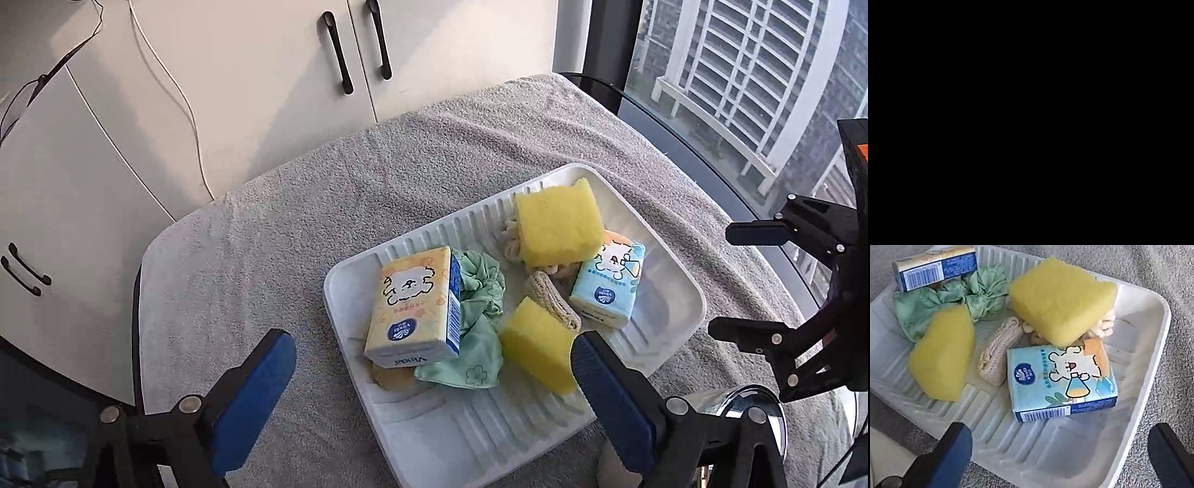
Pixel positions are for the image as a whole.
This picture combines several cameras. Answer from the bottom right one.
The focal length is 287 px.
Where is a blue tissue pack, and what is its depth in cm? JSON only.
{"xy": [1062, 383], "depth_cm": 19.9}
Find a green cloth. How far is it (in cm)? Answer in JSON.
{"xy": [955, 299], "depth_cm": 23.9}
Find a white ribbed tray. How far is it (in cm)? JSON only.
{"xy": [1147, 364], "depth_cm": 20.8}
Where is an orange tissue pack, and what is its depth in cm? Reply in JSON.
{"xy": [936, 268], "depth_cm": 22.5}
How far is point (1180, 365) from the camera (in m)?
0.23
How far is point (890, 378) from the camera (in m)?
0.23
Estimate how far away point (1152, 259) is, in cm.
32.0
